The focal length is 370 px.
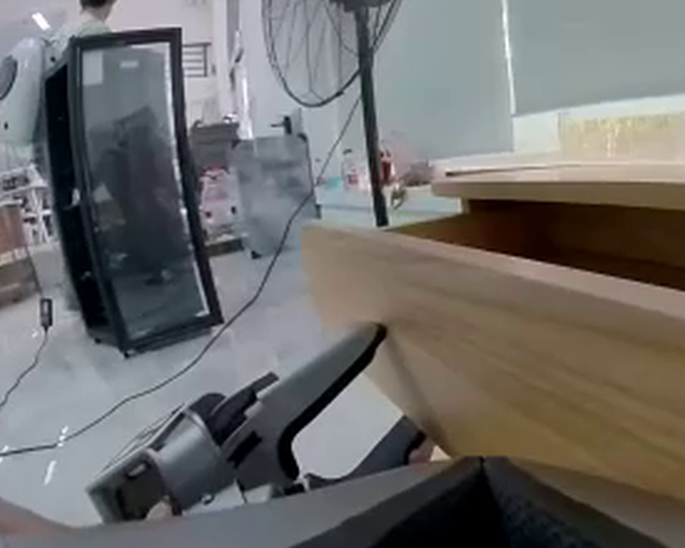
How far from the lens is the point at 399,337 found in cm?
18.8

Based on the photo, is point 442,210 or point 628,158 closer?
point 628,158

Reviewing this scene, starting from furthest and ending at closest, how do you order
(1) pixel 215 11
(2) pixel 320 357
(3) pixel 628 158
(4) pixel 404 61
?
(1) pixel 215 11 > (4) pixel 404 61 > (3) pixel 628 158 > (2) pixel 320 357

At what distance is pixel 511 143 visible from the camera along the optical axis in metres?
1.206

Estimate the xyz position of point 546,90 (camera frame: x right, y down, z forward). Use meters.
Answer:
(0.614, -0.607, 1.007)

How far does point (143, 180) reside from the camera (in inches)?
50.92

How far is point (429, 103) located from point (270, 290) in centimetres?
115.3

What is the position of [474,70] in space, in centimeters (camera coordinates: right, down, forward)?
(46.2, -80.1, 129.3)

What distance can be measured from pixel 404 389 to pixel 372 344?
1.27 inches

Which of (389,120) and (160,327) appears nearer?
(160,327)

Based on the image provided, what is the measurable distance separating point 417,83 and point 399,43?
0.262 m

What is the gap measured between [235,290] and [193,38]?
24.201 feet

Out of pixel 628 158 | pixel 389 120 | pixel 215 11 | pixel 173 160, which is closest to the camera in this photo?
pixel 628 158

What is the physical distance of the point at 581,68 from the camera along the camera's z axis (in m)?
0.865

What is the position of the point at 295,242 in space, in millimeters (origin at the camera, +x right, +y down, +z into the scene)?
(-340, -220, 2809)

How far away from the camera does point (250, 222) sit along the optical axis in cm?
268.6

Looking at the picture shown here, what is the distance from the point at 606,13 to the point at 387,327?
1.146 m

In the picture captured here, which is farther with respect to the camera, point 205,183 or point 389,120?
point 205,183

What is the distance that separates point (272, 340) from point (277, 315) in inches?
9.86

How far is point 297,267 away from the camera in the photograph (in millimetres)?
2271

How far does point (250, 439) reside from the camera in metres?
0.178

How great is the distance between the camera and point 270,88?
348.9 cm

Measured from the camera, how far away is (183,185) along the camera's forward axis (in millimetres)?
1331
